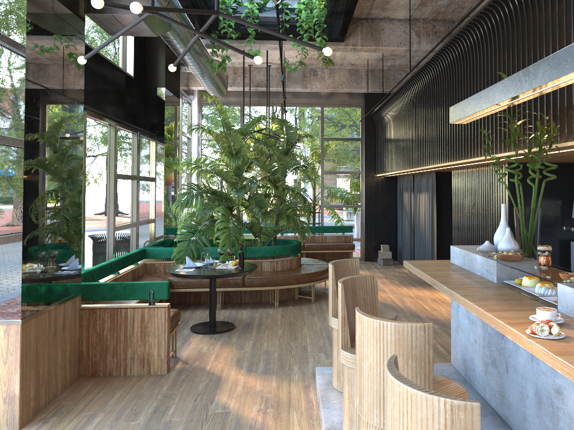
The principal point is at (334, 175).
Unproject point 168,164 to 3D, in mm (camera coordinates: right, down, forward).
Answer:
(-2616, -163, 7840)

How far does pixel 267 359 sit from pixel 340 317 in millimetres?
2239

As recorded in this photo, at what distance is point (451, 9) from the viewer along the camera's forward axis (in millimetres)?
7544

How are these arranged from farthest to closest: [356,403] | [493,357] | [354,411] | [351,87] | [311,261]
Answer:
[351,87]
[311,261]
[493,357]
[354,411]
[356,403]

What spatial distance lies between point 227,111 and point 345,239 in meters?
4.17

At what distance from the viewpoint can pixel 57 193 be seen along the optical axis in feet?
13.5

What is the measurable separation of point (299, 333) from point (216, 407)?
2047 mm

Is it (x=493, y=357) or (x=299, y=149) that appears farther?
(x=299, y=149)

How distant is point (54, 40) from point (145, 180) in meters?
3.74

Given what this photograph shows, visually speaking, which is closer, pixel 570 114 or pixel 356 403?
pixel 356 403

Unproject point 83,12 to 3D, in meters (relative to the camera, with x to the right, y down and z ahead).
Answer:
(-2.33, -1.51, 4.62)

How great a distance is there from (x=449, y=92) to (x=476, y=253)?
3032mm

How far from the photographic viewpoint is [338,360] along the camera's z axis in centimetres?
386

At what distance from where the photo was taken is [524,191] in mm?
5880

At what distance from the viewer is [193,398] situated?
407 centimetres

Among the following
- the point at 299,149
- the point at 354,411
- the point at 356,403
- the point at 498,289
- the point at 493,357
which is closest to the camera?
the point at 356,403

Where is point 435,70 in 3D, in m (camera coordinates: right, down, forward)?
(1.40, -1.46, 6.93)

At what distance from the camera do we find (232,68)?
1106 centimetres

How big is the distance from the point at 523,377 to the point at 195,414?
7.89 ft

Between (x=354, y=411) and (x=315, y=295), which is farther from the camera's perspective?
(x=315, y=295)

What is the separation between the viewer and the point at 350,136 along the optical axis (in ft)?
39.8

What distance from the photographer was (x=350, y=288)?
10.9ft

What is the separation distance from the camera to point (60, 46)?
4.16 m
